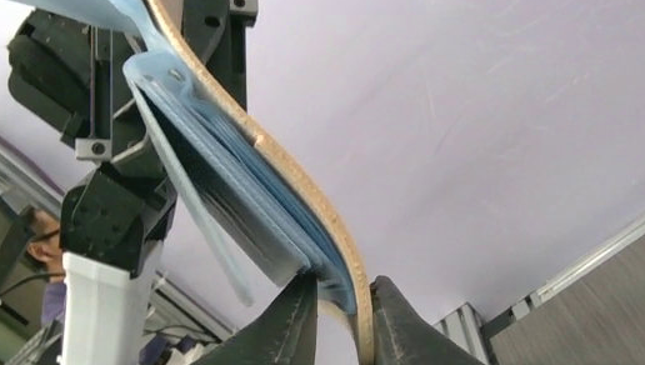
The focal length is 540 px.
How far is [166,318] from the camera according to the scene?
77.4 cm

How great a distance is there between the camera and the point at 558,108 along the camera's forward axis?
0.658m

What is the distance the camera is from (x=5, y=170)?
697mm

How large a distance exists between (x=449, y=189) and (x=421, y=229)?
6.7 centimetres

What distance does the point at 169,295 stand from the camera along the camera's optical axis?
760mm

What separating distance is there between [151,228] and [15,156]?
42.8cm

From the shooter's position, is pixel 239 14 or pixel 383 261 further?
pixel 383 261

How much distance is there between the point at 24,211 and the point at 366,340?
0.708 m

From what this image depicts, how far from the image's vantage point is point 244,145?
12.0 centimetres

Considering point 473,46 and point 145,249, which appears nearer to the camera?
point 145,249

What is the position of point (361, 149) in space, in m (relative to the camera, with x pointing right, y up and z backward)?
(0.051, 0.041, -0.693)

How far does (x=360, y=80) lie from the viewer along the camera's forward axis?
66.1 centimetres

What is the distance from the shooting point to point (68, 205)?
358 millimetres

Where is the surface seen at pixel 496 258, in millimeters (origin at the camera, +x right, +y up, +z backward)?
(245, -106, -740)

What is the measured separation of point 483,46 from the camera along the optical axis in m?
0.637

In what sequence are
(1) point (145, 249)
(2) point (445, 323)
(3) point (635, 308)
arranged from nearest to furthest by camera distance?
(1) point (145, 249) < (3) point (635, 308) < (2) point (445, 323)

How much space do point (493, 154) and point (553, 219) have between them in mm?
129

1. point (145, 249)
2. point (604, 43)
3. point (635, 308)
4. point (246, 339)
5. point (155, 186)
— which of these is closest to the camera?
point (246, 339)

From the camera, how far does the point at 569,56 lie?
634mm

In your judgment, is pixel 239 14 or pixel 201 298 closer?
pixel 239 14

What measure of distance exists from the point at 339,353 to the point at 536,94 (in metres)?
0.466

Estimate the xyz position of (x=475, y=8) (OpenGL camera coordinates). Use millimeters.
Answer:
(175, 198, -621)

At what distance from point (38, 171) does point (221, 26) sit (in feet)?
1.872
